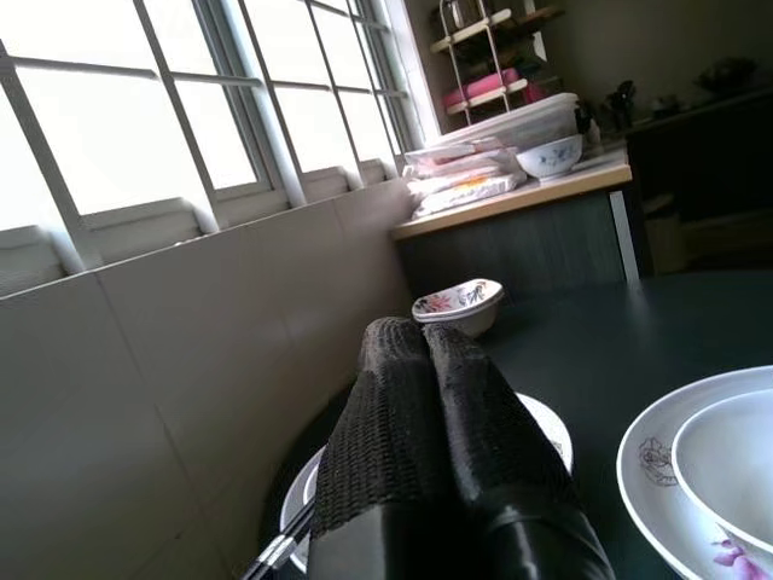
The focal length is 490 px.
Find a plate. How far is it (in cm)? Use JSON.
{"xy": [683, 534], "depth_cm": 25.0}
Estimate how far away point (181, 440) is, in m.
0.44
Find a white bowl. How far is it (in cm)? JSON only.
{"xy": [722, 446], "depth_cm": 29.1}
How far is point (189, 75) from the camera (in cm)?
63.0
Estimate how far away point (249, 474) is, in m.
0.50
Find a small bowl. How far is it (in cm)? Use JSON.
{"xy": [546, 162], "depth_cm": 80.5}
